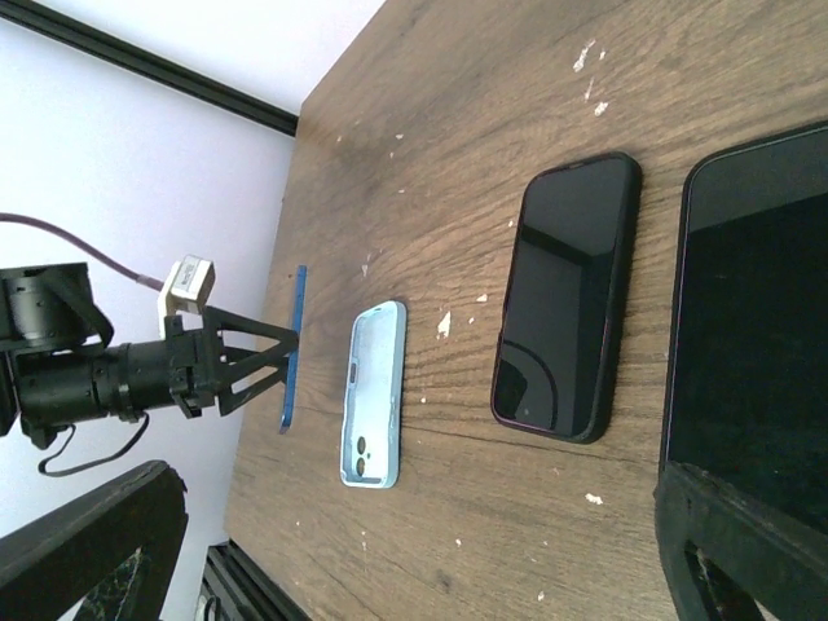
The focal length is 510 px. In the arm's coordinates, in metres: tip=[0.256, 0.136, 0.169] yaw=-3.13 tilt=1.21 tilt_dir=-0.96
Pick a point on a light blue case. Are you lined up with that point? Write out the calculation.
Light blue case: pixel (369, 453)
Spot straight below the gripper: (793, 521)
Error right in the image: about -0.296 m
Error up in the image: about 0.063 m
Image right, in the arm's axes = (cos(yaw), sin(yaw)) = (cos(-3.13), sin(-3.13)) = (-1.000, -0.012)
Image up, in the arm's axes = (-sin(yaw), cos(yaw)) = (0.012, -1.000)
Move = error right * image right + error up * image up = -0.296 * (-1.000, -0.012) + 0.063 * (0.012, -1.000) = (0.297, -0.059) m
Target = tip + move = (0.256, 0.136) + (0.297, -0.059) = (0.553, 0.077) m
Length of the move = sqrt(0.297^2 + (-0.059)^2) = 0.303 m
Lined up (within 0.02 m)? 0.303 >= 0.02, so no
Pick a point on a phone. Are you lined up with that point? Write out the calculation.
Phone: pixel (559, 343)
Spot straight below the gripper: (793, 521)
Error right in the image: about -0.079 m
Error up in the image: about 0.088 m
Image right, in the arm's axes = (cos(yaw), sin(yaw)) = (cos(-3.13), sin(-3.13)) = (-1.000, -0.012)
Image up, in the arm's axes = (-sin(yaw), cos(yaw)) = (0.012, -1.000)
Move = error right * image right + error up * image up = -0.079 * (-1.000, -0.012) + 0.088 * (0.012, -1.000) = (0.080, -0.087) m
Target = tip + move = (0.256, 0.136) + (0.080, -0.087) = (0.336, 0.049) m
Length of the move = sqrt(0.080^2 + (-0.087)^2) = 0.118 m
Lined up (within 0.02 m)? 0.118 >= 0.02, so no
